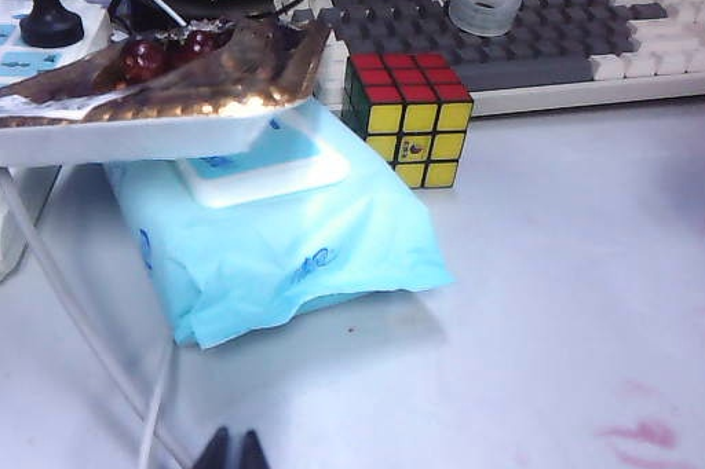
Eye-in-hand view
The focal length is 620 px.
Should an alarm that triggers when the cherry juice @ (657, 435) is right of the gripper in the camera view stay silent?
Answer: No.
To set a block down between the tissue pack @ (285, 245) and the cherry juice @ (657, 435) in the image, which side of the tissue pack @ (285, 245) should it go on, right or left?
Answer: Right.
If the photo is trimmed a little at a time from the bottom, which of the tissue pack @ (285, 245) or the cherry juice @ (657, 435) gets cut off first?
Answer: The cherry juice.
